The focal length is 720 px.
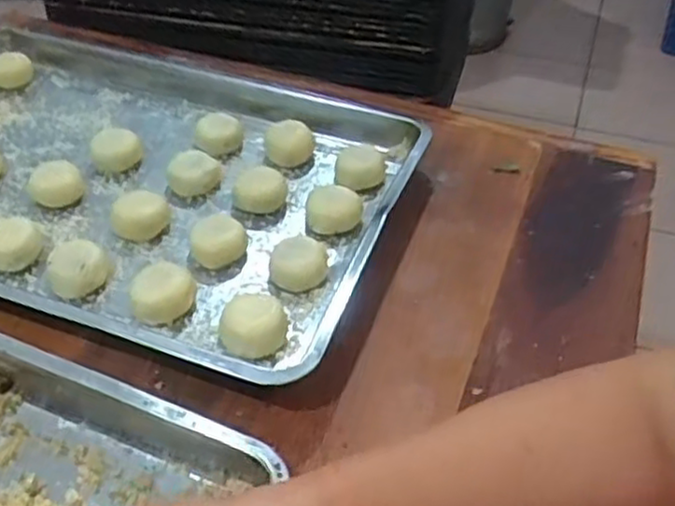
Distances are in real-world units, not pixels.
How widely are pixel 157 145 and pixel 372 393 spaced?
1.394 feet

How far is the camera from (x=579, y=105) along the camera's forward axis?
7.332 feet

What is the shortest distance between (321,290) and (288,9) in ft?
1.551

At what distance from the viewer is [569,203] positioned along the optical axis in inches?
29.50

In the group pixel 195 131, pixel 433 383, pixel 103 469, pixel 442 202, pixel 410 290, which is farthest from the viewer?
pixel 195 131

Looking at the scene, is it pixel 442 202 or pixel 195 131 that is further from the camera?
pixel 195 131

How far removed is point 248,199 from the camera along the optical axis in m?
0.718

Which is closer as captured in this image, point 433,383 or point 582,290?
point 433,383

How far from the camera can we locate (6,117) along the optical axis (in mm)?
837

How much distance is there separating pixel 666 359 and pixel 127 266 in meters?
0.456

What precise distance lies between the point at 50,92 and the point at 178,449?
58.5 cm

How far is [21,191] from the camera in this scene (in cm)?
73.6

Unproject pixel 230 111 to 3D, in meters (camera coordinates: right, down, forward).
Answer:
(-0.129, -0.170, 0.855)

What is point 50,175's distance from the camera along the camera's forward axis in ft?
2.377

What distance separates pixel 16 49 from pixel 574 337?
77.0 centimetres

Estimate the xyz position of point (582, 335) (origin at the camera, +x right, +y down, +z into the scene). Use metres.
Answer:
(0.204, 0.069, 0.616)

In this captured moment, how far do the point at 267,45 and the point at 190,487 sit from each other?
2.233ft

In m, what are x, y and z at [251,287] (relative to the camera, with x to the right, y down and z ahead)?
(-0.078, 0.031, 0.648)

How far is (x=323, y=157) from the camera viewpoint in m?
0.811

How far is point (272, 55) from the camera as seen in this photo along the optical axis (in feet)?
3.348

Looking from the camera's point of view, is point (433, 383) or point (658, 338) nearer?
point (433, 383)

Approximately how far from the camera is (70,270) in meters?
0.620

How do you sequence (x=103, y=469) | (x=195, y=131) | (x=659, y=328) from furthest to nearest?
(x=659, y=328)
(x=195, y=131)
(x=103, y=469)
